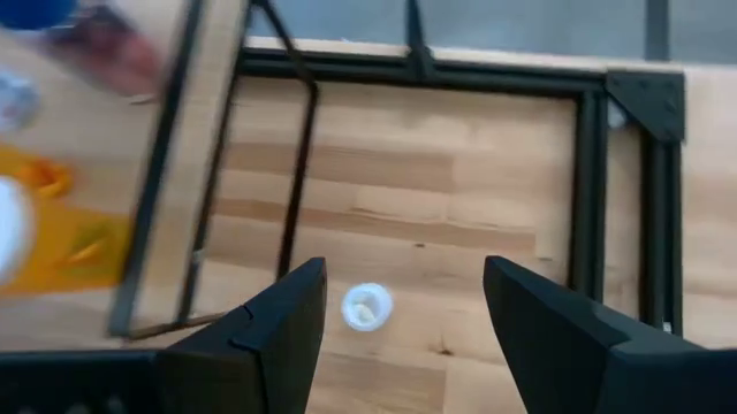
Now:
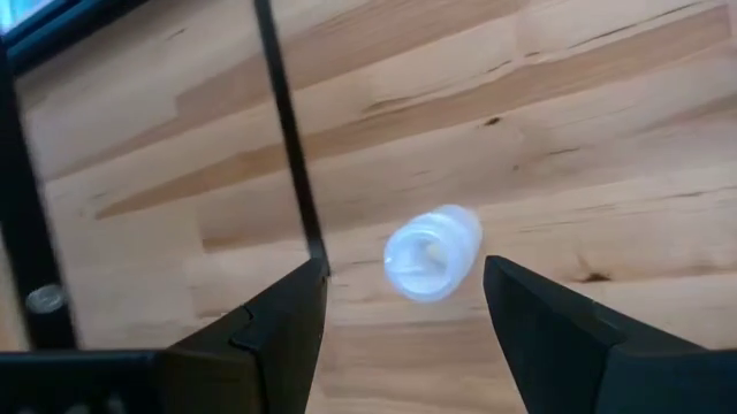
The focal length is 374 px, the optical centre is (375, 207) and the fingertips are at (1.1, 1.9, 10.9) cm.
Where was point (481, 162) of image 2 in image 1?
[406, 265]
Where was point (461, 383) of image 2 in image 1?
[350, 404]
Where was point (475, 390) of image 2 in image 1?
[355, 408]
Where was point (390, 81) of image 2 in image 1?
[370, 199]
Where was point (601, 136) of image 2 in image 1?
[471, 274]
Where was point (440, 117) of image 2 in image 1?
[392, 231]
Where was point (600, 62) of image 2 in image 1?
[481, 237]
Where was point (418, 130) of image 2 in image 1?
[377, 234]
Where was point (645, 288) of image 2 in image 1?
[469, 365]
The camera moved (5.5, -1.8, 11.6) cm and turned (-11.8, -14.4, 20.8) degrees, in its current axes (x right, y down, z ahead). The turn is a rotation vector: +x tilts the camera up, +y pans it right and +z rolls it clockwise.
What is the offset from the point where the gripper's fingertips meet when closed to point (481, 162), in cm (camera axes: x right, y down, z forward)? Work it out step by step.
Match in image 1: (406, 265)
Lens distortion: small
With the camera's turn undone = (406, 265) rotated by (11.8, 14.4, -20.8) degrees = (508, 157)
Disparity in x = 508 - 481 = 27 px
Pixels from centre = 508 - 375 = 133 px
Depth = (focal length · move right - pixels from centre · move ahead) / disparity = (374 · 5.5 - 133 · 11.6) / 27 = (2057 - 1542.8) / 27 = 514.2 / 27 = 19.0 cm
Right of the camera = (x - centre x) · depth / focal length = (481 - 375) · 19.0 / 374 = 5.4 cm
Down from the camera = (y - centre y) · depth / focal length = (162 - 207) · 19.0 / 374 = -2.3 cm
From the fingertips = (right, down, depth) - fingertips = (5.4, -2.3, 19.0) - (1.1, 1.9, 10.9) = (4.3, -4.2, 8.1) cm
Between the fingers? no
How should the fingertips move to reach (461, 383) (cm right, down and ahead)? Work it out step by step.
Match in image 1: (350, 404)
Lens distortion: small
With the camera's turn undone = (350, 404) rotated by (11.8, 14.4, -20.8) degrees = (497, 300)
Disparity in y = 300 - 383 = -83 px
Pixels from centre = 300 - 207 = 93 px
Depth = (focal length · move down - pixels from centre · move ahead) / disparity = (374 · (-1.8) - 93 · 11.6) / (-83) = (-673.2 - 1078.8) / (-83) = -1752 / (-83) = 21.1 cm
Right of the camera = (x - centre x) · depth / focal length = (461 - 375) · 21.1 / 374 = 4.9 cm
Down from the camera = (y - centre y) · depth / focal length = (383 - 207) · 21.1 / 374 = 9.9 cm
From the fingertips = (right, down, depth) - fingertips = (4.9, 9.9, 21.1) - (1.1, 1.9, 10.9) = (3.8, 8.0, 10.2) cm
Between the fingers? no
